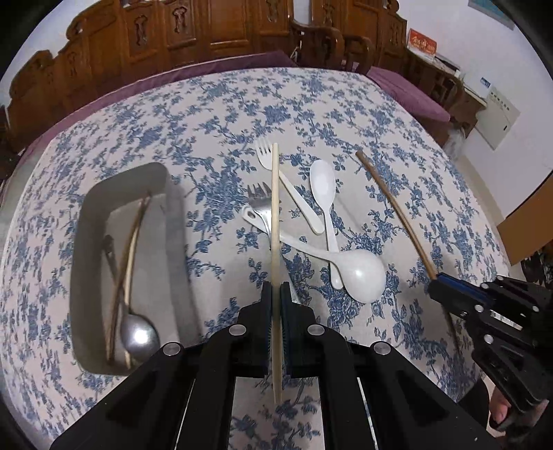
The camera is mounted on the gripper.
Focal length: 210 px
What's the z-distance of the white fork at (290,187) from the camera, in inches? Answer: 9.9 inches
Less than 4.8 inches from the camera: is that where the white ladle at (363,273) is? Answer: nope
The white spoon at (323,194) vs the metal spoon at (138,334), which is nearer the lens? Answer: the metal spoon
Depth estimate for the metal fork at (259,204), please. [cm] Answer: 22.9 centimetres
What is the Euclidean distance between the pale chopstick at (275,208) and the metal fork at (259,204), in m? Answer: 0.074 metres
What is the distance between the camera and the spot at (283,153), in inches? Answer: 11.2 inches
